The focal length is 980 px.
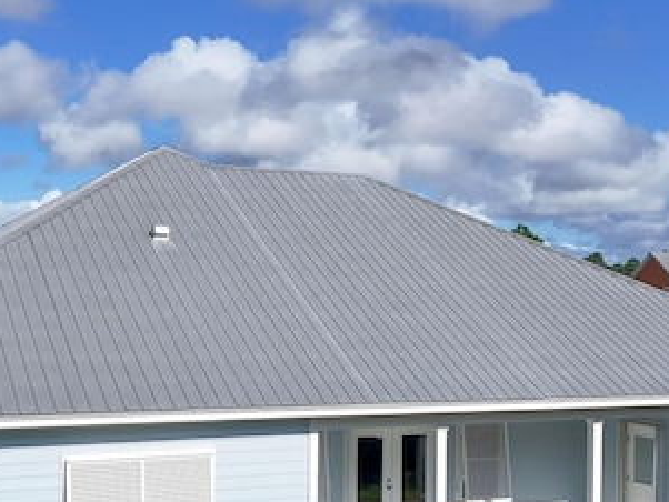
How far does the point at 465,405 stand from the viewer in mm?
12095

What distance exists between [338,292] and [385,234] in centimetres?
259

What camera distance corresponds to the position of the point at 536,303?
15475 millimetres

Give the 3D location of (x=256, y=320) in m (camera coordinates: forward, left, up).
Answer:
(12.69, 1.02, -0.92)

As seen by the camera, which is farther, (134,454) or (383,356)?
(383,356)

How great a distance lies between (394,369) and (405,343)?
0.85 meters

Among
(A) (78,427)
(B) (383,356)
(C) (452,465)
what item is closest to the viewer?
(A) (78,427)

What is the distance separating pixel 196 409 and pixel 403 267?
577cm

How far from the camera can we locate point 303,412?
11.1m

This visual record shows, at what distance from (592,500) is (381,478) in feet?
10.4

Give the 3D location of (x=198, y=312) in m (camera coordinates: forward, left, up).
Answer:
(12.54, 1.76, -0.80)

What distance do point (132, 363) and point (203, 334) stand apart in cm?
119

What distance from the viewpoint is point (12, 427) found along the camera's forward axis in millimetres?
9840

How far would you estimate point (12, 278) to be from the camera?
1223cm

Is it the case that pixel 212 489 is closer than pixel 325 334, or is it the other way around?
pixel 212 489

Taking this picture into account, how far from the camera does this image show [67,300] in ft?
39.7

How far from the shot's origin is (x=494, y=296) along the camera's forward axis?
15360 mm

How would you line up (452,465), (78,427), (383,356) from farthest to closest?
(452,465), (383,356), (78,427)

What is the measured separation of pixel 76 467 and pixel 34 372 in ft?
3.88

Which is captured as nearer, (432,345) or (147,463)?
(147,463)

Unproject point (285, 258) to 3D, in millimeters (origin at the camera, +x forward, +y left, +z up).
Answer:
(14674, 743, -131)

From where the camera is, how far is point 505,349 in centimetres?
1372

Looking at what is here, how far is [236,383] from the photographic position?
37.0 ft
